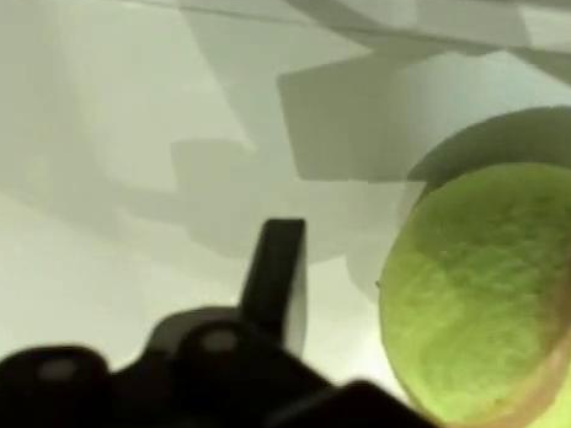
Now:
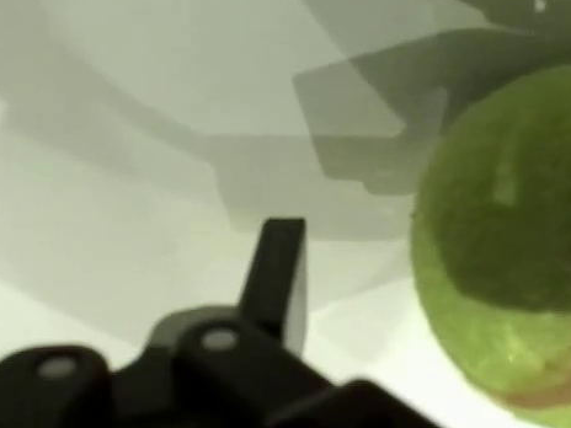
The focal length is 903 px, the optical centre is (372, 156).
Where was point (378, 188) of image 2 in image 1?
[347, 258]
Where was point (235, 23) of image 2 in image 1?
[239, 124]
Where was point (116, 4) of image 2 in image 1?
[140, 104]
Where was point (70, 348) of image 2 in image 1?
on the gripper
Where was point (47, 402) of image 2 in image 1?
on the gripper
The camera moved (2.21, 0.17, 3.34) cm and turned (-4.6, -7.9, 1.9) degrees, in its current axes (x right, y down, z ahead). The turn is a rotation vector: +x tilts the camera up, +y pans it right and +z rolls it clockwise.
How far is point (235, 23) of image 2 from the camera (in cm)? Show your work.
In image 1: (239, 124)
Lens distortion: small
Without the rotation = (239, 124) rotated by (4.6, 7.9, -1.9) degrees = (362, 54)
Disparity in x = 362 - 235 = 127 px
Pixels from centre = 362 - 372 = -10 px
Depth = (focal length * move right - pixels from centre * move ahead) / disparity = (903 * 2.21 - (-10) * 3.34) / 127 = (1995.63 - (-33.4)) / 127 = 2029.03 / 127 = 16.0 cm
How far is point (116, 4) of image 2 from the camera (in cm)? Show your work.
In image 1: (140, 104)
Lens distortion: small
Without the rotation = (140, 104) rotated by (4.6, 7.9, -1.9) degrees = (265, 39)
Disparity in x = 265 - 116 = 149 px
Pixels from centre = 265 - 372 = -107 px
Depth = (focal length * move right - pixels from centre * move ahead) / disparity = (903 * 2.21 - (-107) * 3.34) / 149 = (1995.63 - (-357.38)) / 149 = 2353.01 / 149 = 15.8 cm
